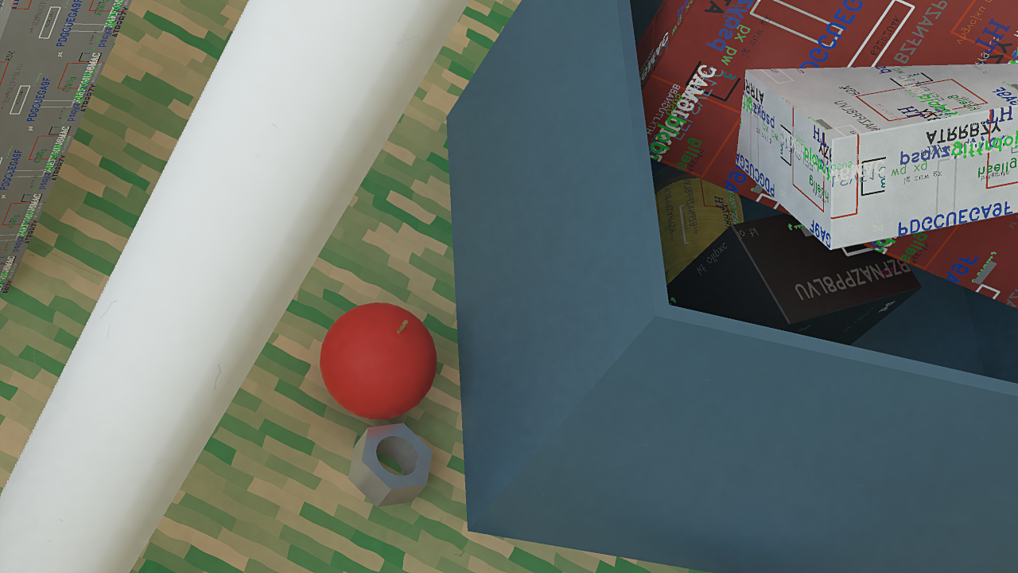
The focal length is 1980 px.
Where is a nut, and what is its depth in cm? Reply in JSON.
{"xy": [401, 452], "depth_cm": 108.9}
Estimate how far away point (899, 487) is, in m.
1.078
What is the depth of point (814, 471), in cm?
105.9
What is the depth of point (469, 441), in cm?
111.4
